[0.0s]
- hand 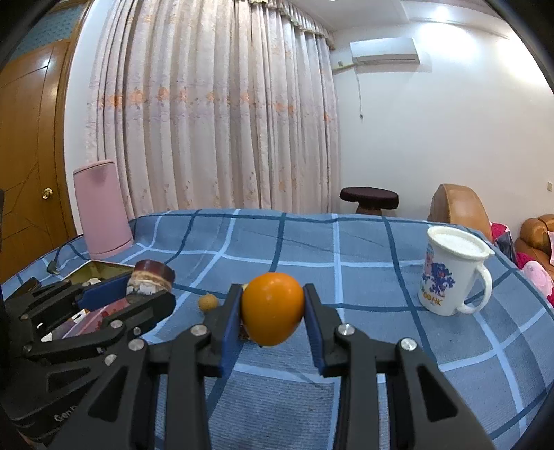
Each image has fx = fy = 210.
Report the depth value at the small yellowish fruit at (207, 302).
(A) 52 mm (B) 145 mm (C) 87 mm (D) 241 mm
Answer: D
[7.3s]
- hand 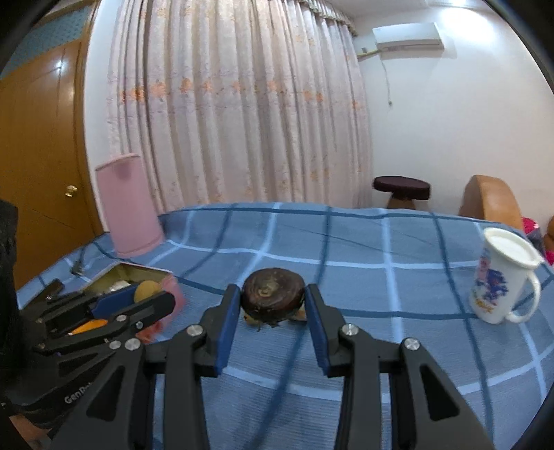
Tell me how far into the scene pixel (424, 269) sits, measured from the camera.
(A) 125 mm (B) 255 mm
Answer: B
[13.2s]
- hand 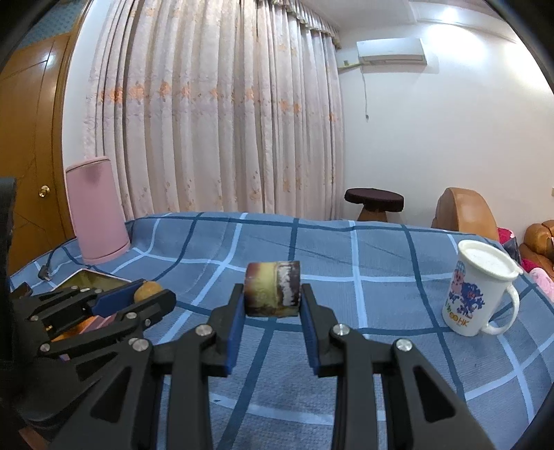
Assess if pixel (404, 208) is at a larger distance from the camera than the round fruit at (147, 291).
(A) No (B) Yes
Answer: B
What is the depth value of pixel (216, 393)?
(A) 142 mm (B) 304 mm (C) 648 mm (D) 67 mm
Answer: A
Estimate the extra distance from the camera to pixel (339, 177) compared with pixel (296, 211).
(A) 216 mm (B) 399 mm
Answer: B
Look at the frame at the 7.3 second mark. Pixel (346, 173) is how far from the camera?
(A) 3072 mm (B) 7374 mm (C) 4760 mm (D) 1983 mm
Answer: D
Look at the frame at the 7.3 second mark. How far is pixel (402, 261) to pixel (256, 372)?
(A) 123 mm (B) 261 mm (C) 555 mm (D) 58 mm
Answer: B
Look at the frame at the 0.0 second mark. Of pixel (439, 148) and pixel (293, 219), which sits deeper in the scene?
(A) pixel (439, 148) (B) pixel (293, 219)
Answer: A
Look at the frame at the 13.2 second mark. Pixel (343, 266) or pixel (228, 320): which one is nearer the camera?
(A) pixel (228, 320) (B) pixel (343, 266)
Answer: A
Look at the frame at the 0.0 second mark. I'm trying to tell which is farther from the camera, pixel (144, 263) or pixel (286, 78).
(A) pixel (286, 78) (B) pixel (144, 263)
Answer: A
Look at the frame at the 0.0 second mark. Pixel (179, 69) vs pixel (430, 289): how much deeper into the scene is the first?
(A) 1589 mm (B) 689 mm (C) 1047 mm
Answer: B
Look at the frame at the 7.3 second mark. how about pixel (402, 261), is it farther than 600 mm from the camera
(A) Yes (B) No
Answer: B
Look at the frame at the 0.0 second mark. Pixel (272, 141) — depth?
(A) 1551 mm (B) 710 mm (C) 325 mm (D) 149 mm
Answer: A
